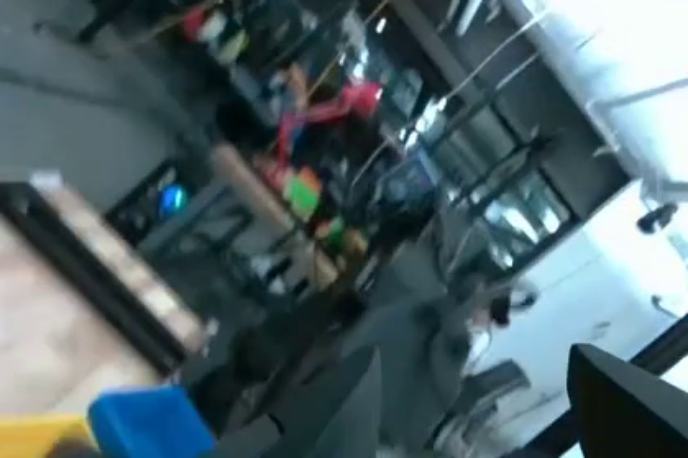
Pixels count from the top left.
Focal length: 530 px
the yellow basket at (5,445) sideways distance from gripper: Left 317 mm
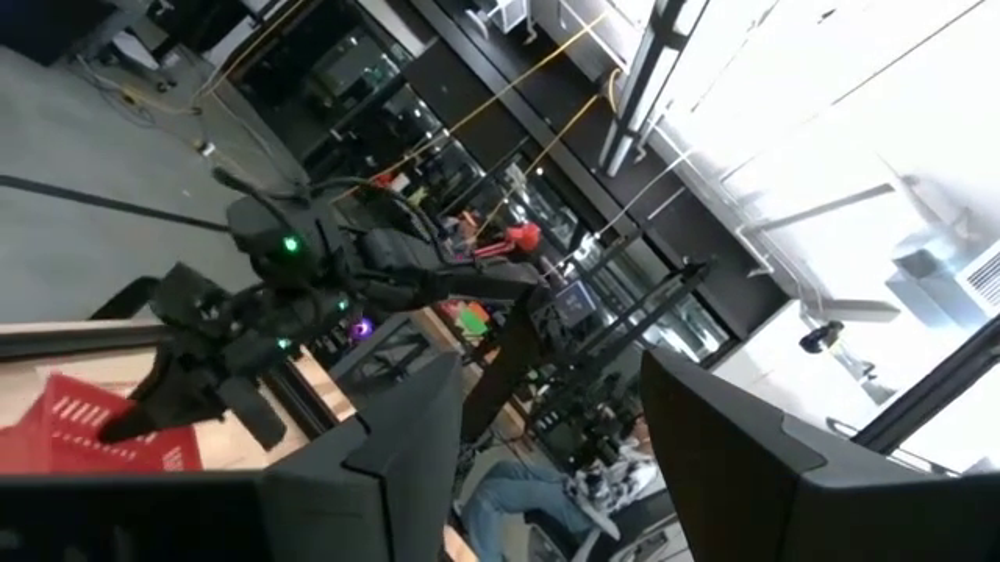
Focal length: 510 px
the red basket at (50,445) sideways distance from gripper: Left 332 mm
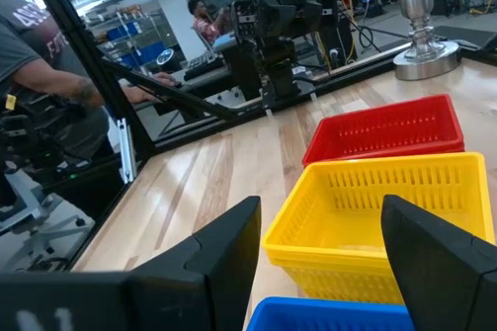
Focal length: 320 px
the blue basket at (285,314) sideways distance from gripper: Left 12 mm
